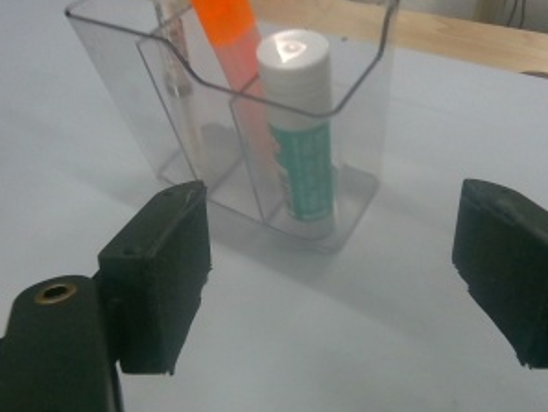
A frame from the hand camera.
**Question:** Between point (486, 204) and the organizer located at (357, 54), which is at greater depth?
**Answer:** organizer located at (357, 54)

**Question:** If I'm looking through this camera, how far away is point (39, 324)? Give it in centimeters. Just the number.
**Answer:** 6.3

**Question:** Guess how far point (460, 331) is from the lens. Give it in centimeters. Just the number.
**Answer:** 16.7

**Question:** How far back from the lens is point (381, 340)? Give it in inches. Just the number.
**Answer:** 6.7

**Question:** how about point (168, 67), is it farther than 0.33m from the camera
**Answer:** no

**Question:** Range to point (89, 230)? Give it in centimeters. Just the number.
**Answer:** 23.2

